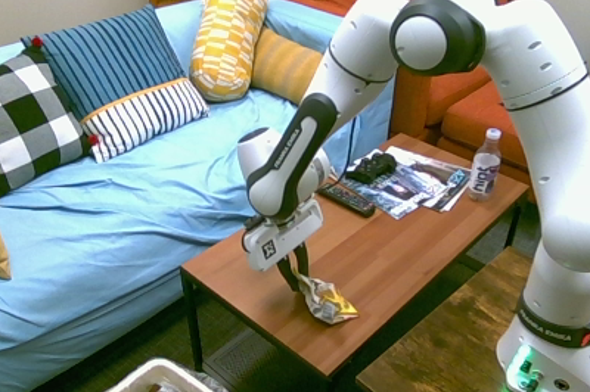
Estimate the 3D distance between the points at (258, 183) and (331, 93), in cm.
20.3
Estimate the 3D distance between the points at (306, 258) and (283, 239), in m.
0.09
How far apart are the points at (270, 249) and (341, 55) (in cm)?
42.9
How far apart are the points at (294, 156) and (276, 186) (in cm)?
6.4
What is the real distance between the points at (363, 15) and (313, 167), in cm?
29.6
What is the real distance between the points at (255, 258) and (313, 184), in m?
0.20
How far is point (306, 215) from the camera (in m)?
1.21
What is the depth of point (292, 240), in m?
1.19
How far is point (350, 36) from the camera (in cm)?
85.9
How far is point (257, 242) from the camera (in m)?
1.12
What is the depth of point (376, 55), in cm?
85.2
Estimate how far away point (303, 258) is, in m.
1.22
